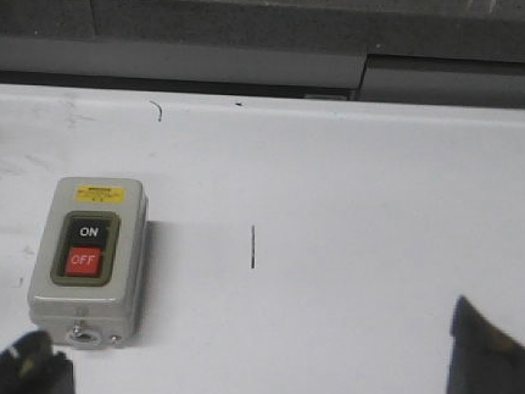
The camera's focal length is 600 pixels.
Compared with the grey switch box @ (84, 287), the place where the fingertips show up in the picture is lower.
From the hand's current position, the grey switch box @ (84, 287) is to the left.
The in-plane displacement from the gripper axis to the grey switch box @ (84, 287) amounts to 9.5cm left and 9.1cm down.
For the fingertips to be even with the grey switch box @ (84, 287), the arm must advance 20.2cm.
